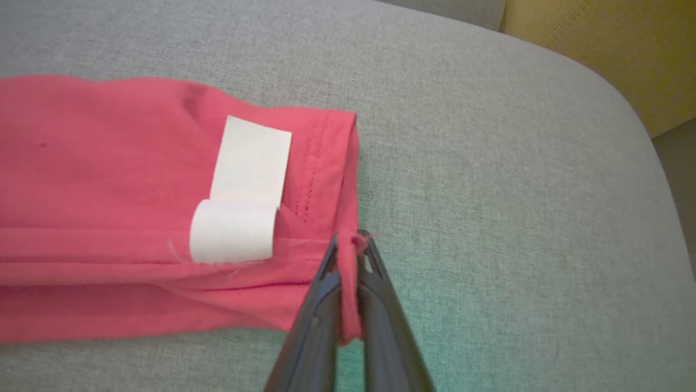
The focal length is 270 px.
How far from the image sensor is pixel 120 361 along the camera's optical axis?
9.9cm

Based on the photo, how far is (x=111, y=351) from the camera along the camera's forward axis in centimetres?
10.0

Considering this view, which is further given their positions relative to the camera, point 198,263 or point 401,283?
point 401,283

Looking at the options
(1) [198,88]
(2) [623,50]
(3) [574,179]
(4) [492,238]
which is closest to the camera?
(1) [198,88]

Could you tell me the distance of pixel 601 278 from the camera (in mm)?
151

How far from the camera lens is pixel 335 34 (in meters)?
0.179

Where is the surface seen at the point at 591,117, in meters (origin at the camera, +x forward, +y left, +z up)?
(0.203, -0.191, 0.078)

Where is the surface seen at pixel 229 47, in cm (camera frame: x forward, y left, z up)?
(15.7, 7.1, 10.2)

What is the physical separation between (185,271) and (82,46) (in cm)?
15.8

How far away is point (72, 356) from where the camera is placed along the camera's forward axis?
0.097m

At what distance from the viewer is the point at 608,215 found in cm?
16.9

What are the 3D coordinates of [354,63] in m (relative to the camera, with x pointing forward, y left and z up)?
(0.171, -0.004, 0.099)

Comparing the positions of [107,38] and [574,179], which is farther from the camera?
[574,179]

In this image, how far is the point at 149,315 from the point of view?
100mm

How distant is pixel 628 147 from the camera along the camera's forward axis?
204 mm

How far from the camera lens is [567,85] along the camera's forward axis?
0.215 metres

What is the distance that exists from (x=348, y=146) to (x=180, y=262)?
3.13 inches

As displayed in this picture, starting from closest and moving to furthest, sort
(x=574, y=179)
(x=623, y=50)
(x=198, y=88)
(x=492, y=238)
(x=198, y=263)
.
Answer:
(x=198, y=263) < (x=198, y=88) < (x=492, y=238) < (x=574, y=179) < (x=623, y=50)

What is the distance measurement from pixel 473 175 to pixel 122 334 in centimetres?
18.2

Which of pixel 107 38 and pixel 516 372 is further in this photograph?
pixel 107 38

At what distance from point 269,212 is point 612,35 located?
408 mm

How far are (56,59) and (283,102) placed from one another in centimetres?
12.6

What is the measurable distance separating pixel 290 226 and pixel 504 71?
0.207m
